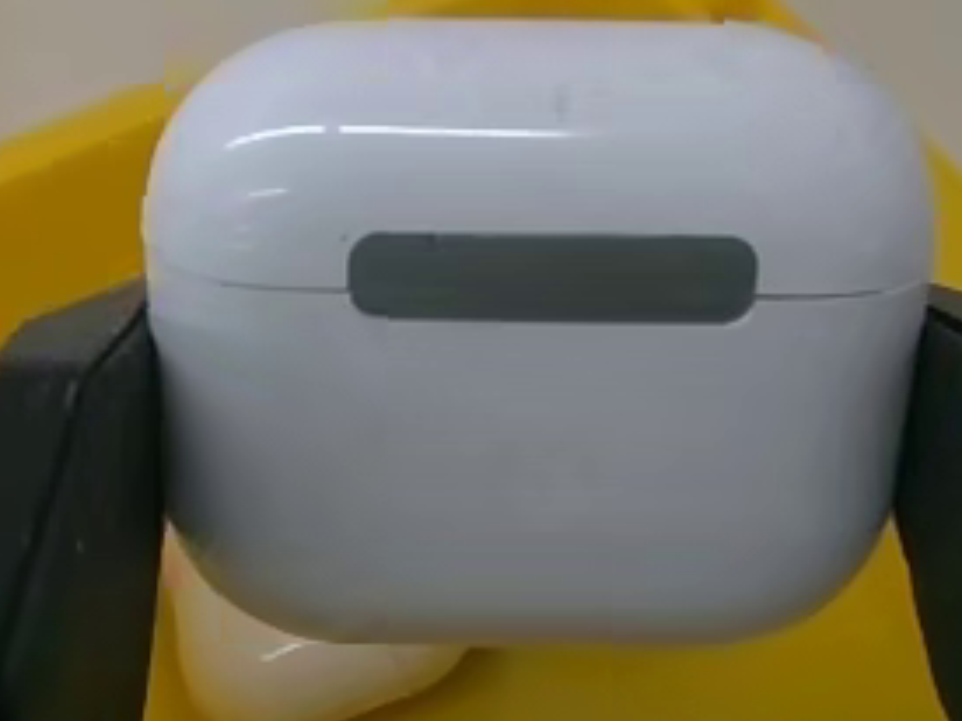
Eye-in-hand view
> Find the true width of the white case. Round it.
5 cm
> What is the distance between the camera and the white case? Round it.
8 cm
